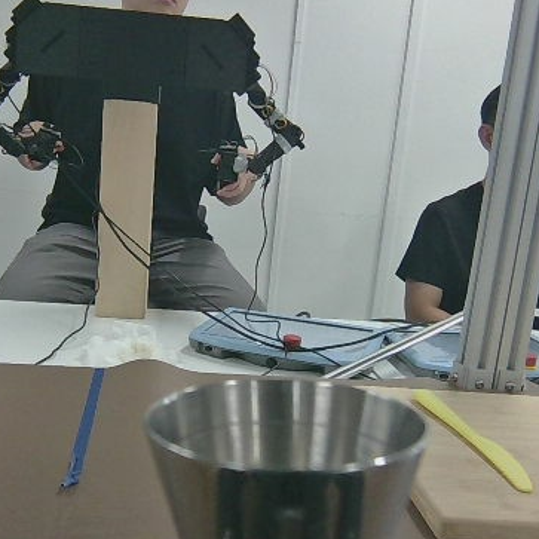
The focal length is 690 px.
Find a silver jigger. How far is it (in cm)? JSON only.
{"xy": [288, 475], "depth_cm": 12.7}
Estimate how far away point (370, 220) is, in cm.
266.2
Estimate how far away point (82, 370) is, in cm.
68.2
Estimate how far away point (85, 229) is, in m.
1.624
